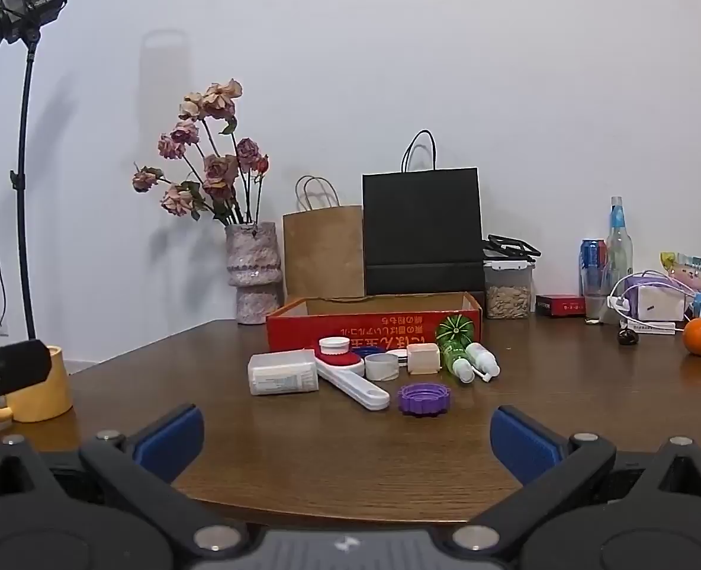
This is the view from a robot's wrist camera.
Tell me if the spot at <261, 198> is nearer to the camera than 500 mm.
Nope
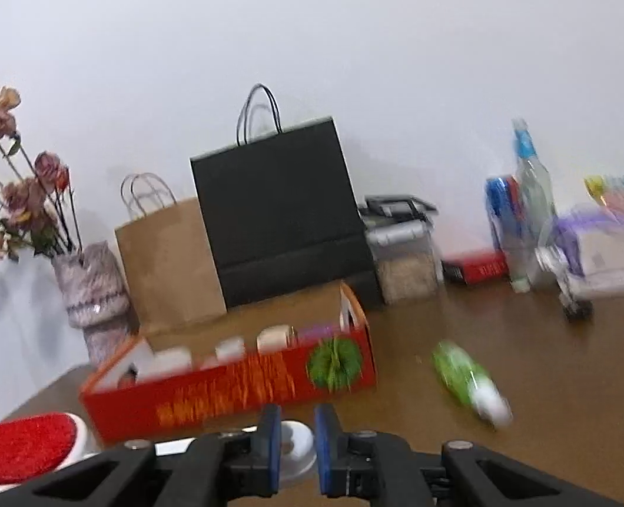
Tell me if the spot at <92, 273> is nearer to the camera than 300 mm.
Nope
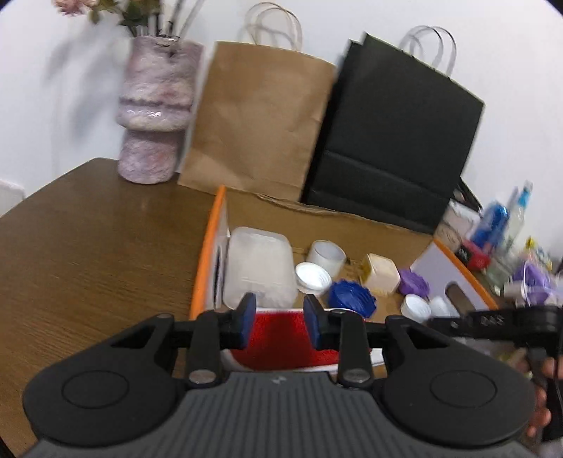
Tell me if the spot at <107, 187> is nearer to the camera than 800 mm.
Yep
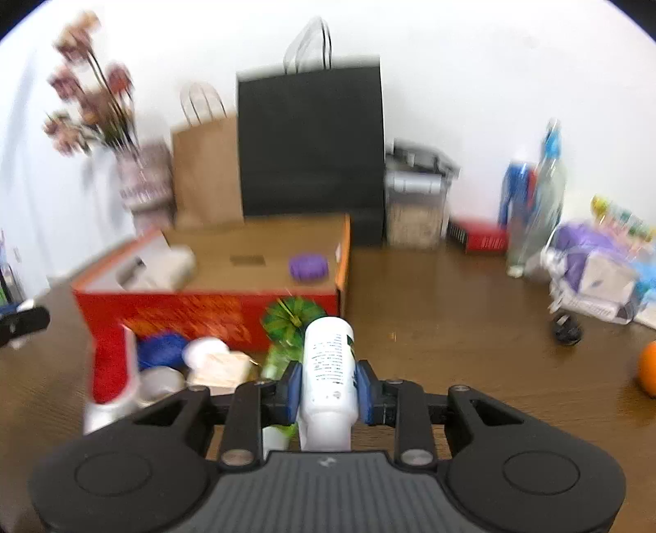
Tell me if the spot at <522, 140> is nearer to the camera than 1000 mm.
Yep
